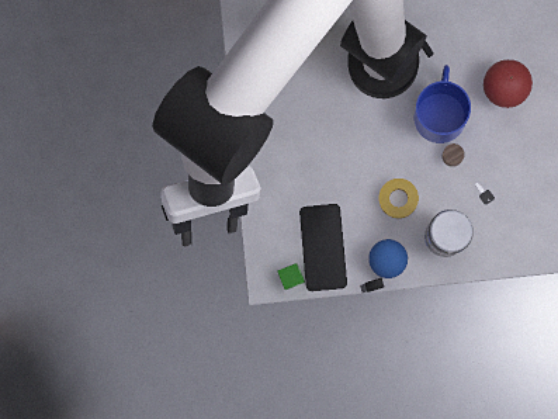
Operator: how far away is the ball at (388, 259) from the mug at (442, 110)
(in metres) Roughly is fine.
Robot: 0.3 m.
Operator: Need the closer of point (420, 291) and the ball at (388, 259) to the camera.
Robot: The ball at (388, 259).
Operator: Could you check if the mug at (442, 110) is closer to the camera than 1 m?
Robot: No.
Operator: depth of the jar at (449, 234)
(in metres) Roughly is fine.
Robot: 1.3 m.
